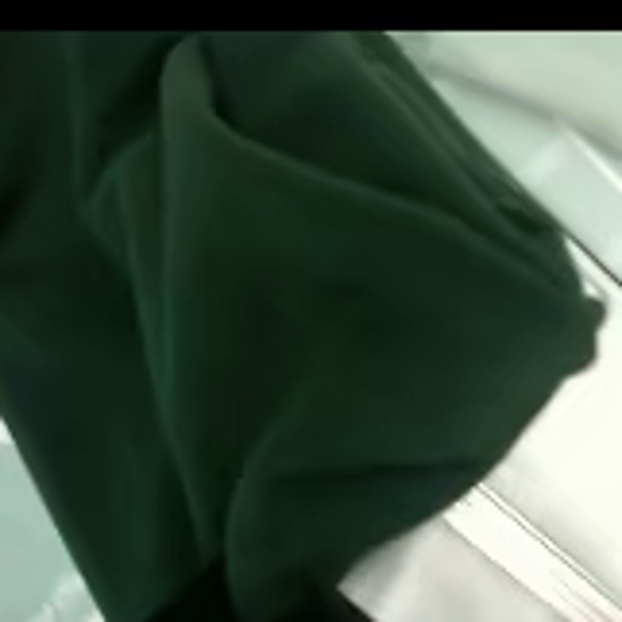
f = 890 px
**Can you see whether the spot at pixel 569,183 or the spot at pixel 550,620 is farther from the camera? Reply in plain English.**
The spot at pixel 550,620 is further.

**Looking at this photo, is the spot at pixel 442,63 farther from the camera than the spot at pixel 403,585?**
no

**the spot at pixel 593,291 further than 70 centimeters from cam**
no

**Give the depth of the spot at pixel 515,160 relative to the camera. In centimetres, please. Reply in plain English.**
38.2 centimeters, roughly.

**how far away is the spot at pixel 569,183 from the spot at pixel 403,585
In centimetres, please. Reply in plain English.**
roughly 20.8 centimeters

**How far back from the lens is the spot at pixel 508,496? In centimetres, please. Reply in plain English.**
The spot at pixel 508,496 sits about 42.9 centimeters away.

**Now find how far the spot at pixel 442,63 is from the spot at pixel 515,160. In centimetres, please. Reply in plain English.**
My estimate is 5.0 centimeters.

